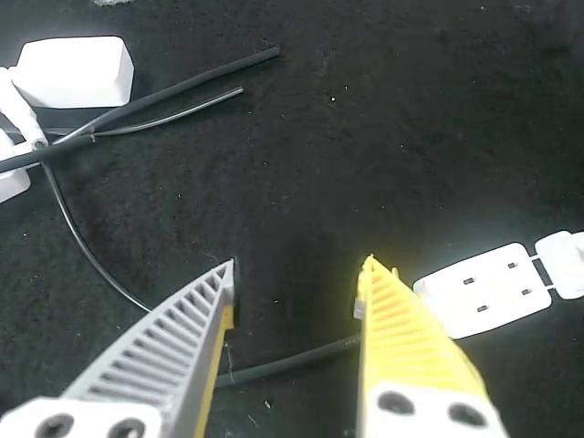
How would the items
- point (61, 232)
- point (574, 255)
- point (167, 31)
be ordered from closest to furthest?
point (574, 255) < point (61, 232) < point (167, 31)

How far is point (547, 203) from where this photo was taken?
208 millimetres

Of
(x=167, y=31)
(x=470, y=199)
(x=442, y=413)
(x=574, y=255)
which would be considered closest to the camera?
(x=442, y=413)

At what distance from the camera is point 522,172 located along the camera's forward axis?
214 mm

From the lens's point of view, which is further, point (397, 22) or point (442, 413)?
point (397, 22)

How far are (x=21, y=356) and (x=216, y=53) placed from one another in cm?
17.2

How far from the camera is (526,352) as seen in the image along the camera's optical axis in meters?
0.179

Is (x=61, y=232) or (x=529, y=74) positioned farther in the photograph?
(x=529, y=74)

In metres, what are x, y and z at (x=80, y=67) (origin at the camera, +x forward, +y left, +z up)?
(0.192, 0.093, 0.067)

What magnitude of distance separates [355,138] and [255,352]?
0.117 metres

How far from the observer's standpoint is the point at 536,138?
0.223 meters

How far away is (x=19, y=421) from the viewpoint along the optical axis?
0.063 m

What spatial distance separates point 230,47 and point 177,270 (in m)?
0.128

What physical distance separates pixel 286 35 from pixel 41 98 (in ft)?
0.433

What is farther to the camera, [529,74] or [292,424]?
[529,74]

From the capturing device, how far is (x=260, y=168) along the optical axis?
0.670 ft

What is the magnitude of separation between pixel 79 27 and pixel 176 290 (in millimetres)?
157

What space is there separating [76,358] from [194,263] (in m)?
0.059

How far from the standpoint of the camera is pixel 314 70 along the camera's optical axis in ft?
0.755

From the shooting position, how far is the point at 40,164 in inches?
7.64

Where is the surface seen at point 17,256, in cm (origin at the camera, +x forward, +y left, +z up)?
(17.9, 11.3, -1.9)

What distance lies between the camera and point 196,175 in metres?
0.200

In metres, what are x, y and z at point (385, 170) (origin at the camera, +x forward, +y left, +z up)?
(0.209, -0.052, 0.021)
